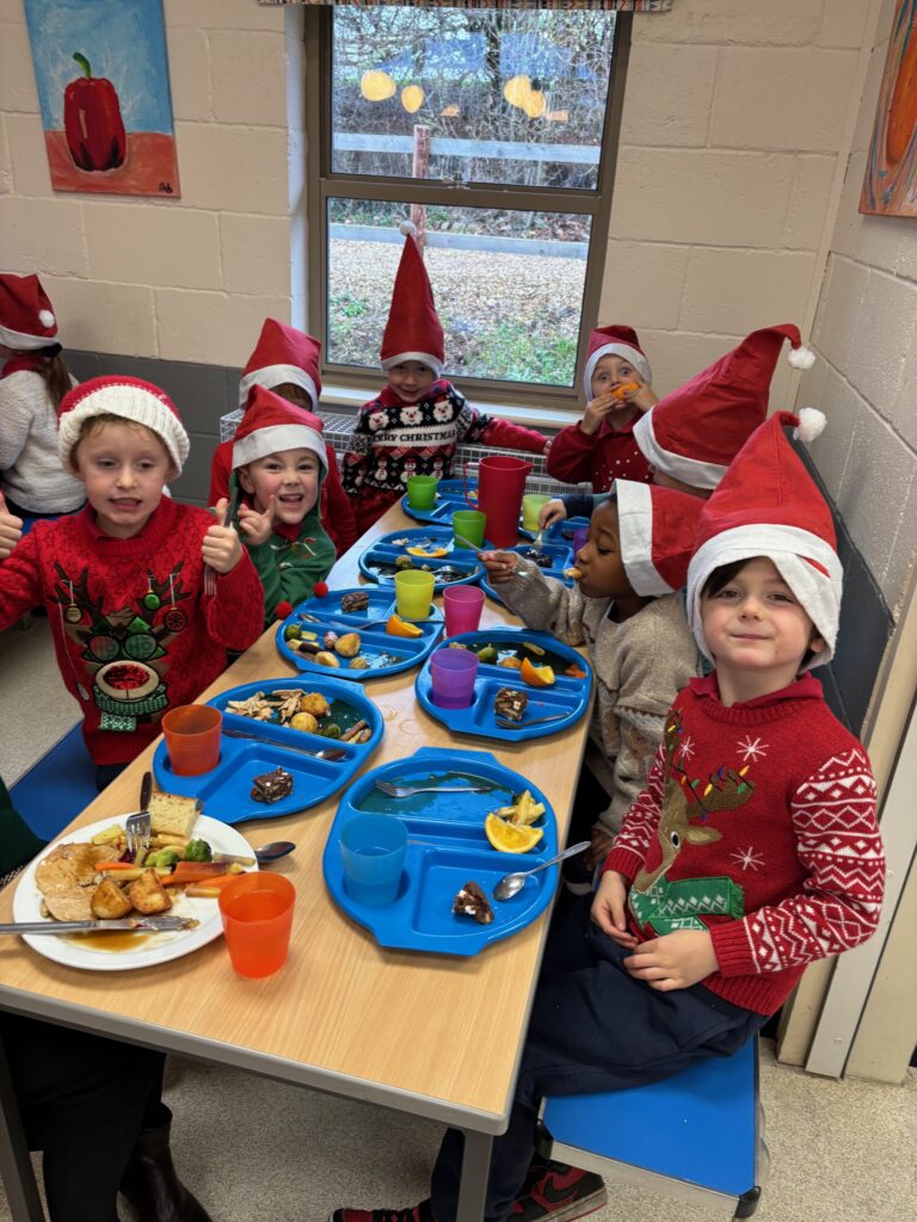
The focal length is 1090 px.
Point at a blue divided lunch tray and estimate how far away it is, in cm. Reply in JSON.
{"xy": [444, 855], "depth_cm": 126.1}
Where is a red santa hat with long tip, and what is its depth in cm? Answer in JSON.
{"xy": [773, 526], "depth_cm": 127.5}
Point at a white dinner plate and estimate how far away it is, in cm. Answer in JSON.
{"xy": [145, 948], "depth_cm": 112.9}
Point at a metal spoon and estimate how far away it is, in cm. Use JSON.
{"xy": [521, 875], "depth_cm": 122.9}
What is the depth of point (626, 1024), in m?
1.302
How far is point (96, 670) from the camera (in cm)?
172.5
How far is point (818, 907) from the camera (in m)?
1.226
